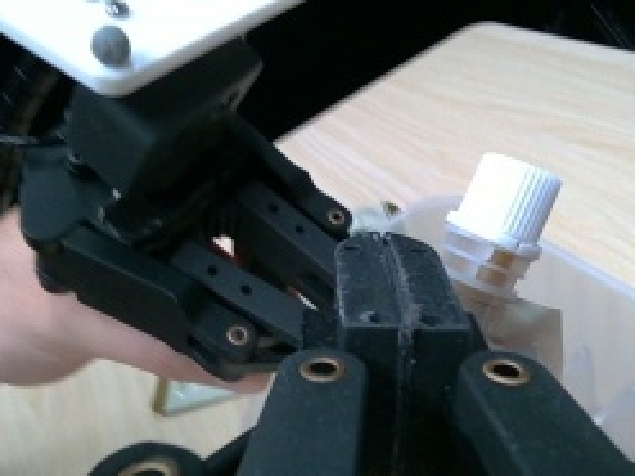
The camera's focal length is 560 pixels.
Of the surface at (x=250, y=250) and the surface at (x=183, y=212), the one nearer the lens is the surface at (x=183, y=212).
The surface at (x=443, y=346) lies at roughly 8 cm from the camera.
Taking depth into account, the surface at (x=320, y=137) and the surface at (x=266, y=96) are 60 cm apart.
The range from the camera to the surface at (x=320, y=137) is 52 cm.
Looking through the camera, the surface at (x=57, y=45) is about 10 cm away.
The distance from the camera to the surface at (x=266, y=96) is 108 cm.
Seen from the camera, the surface at (x=600, y=232) lies at a depth of 33 cm.
